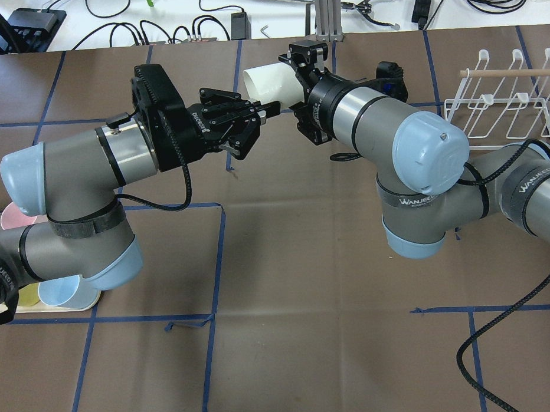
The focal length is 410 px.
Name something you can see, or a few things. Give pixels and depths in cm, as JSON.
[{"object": "aluminium frame post", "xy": [328, 29], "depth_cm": 103.6}, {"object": "black power adapter", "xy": [241, 26], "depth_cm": 119.8}]
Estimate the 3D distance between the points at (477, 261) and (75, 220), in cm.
68.3
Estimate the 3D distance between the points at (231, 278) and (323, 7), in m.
0.66
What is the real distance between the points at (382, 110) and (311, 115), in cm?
11.9
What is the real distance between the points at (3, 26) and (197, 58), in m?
0.62
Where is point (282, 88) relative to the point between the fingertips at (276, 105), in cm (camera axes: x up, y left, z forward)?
2.3, -1.1, -1.0
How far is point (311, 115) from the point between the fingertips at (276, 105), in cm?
9.0
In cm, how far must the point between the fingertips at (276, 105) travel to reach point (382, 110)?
20.8
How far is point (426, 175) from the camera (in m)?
0.40
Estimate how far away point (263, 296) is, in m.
0.80
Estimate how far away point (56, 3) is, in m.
1.31
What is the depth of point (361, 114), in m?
0.46
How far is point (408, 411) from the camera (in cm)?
70.8
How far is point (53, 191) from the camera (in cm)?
45.3
